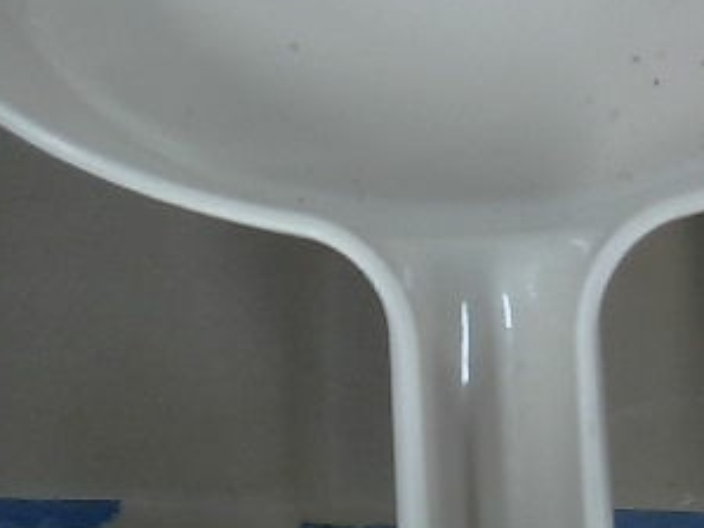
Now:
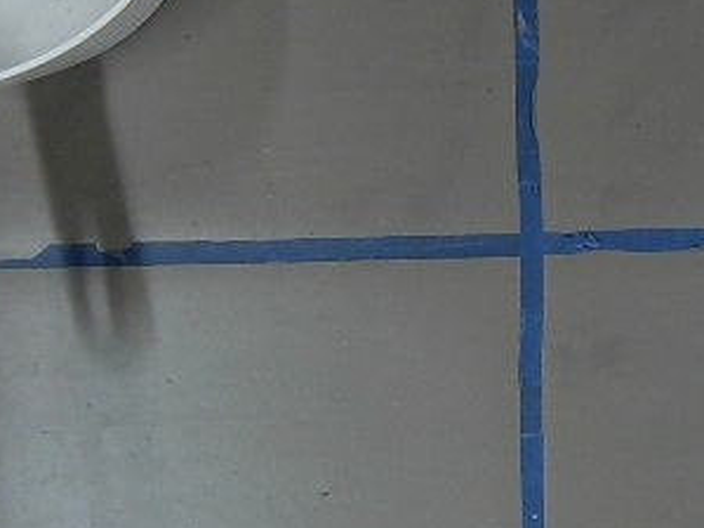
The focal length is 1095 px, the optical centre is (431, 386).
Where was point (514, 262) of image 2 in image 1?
out of view
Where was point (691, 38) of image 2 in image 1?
out of view
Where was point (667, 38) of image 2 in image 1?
out of view
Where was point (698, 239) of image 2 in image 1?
out of view
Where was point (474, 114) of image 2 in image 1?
out of view
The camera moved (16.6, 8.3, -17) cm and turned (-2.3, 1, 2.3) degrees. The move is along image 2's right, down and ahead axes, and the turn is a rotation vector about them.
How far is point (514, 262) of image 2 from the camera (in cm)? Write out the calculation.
Same point in image 1: out of view, so can't triangulate
Depth by eye ~ 47.8 cm
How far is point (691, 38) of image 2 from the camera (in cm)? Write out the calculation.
Same point in image 1: out of view, so can't triangulate
Depth by eye ~ 46.2 cm
